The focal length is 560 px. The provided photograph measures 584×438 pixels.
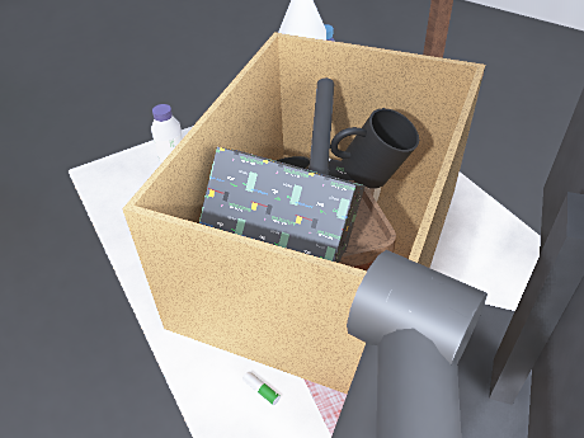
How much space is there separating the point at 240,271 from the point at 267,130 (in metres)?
0.36

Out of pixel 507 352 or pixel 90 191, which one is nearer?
pixel 507 352

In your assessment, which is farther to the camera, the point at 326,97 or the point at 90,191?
the point at 90,191

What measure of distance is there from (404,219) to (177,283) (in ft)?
1.26

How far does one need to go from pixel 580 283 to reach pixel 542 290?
3.1cm

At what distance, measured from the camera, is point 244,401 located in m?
0.66

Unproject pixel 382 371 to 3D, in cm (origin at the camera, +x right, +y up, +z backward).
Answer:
(4.8, -8.0, -29.4)

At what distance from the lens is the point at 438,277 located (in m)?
0.31

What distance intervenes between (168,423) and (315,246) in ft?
3.67

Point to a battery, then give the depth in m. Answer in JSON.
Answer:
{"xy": [260, 387], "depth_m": 0.654}

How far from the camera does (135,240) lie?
1.998ft

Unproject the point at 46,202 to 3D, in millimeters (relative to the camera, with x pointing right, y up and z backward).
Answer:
(-986, 67, -2219)

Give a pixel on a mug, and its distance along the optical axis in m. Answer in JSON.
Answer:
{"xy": [375, 154], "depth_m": 0.730}

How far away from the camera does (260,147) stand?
873 millimetres

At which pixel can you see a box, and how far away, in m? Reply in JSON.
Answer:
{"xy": [281, 203], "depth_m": 0.648}

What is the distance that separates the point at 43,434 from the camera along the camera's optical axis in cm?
152.3

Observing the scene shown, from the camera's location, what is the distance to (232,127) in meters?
0.76

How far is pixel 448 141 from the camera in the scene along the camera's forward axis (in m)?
0.84

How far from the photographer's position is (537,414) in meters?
0.52
